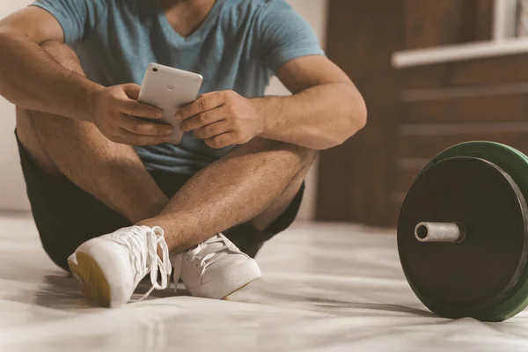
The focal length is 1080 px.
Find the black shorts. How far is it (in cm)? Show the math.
Pixel: (96, 218)
Endpoints: (30, 202), (286, 226)
Apparent span = √((286 − 30)² + (226 − 202)²) = 257 px
True span ≈ 43.4 cm
Depth = focal length × true span / apparent span = 1080 × 43.4 / 257 = 182.4 cm
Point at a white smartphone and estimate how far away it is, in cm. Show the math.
Pixel: (169, 92)
Endpoints: (163, 65), (179, 142)
Apparent span = √((179 − 163)² + (142 − 65)²) = 79 px
True span ≈ 11.2 cm
Depth = focal length × true span / apparent span = 1080 × 11.2 / 79 = 153.1 cm
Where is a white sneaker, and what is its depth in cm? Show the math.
Pixel: (120, 264)
Endpoints: (76, 280), (167, 247)
Apparent span = √((167 − 76)² + (280 − 247)²) = 97 px
True span ≈ 13.5 cm
Depth = focal length × true span / apparent span = 1080 × 13.5 / 97 = 150.3 cm
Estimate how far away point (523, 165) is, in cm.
149.6
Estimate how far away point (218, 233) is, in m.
1.702
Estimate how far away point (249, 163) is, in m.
1.725
